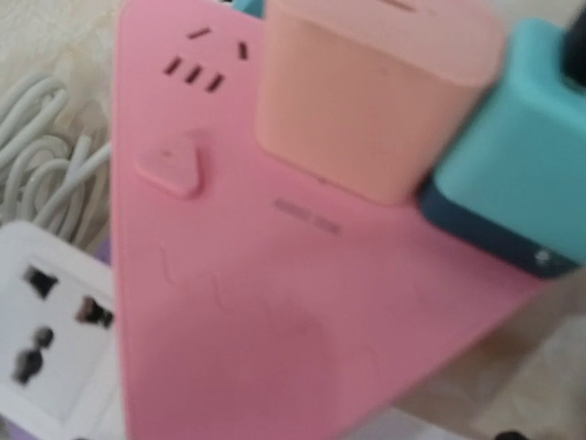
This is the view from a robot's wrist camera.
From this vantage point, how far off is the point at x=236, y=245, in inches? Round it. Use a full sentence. The point at x=236, y=245 sits 4 in from the camera.
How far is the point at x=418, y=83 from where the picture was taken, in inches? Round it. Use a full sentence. The range from the camera to the point at x=418, y=83 is 3 in.
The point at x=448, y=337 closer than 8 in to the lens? Yes
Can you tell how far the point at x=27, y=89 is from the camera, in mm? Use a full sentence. The z-distance from the camera to the point at x=27, y=89 is 221 mm.
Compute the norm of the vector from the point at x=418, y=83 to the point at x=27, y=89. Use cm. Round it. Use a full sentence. The distance of the point at x=418, y=83 from the point at x=27, y=89 is about 22 cm.
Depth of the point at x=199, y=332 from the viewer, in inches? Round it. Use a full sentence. Measured from the camera, the point at x=199, y=332 is 3 in away.
